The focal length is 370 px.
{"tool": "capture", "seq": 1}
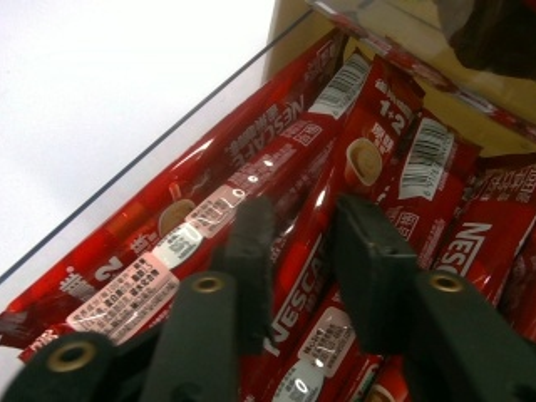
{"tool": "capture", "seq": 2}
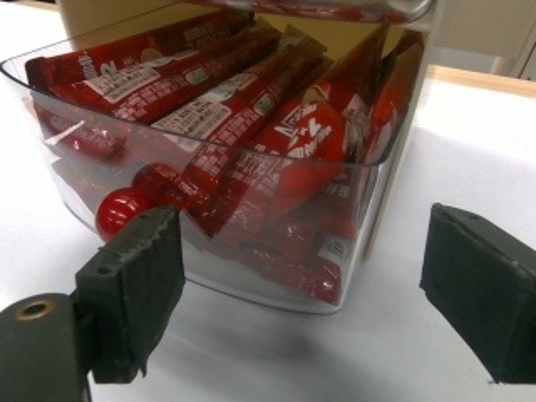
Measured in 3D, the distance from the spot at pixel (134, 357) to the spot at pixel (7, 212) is 15.9 cm.
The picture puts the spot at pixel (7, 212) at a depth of 18.4 cm.
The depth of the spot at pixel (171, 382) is 12.4 cm.
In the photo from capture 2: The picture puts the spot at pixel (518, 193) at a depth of 20.1 cm.
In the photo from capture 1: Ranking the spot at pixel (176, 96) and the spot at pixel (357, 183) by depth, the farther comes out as the spot at pixel (176, 96).
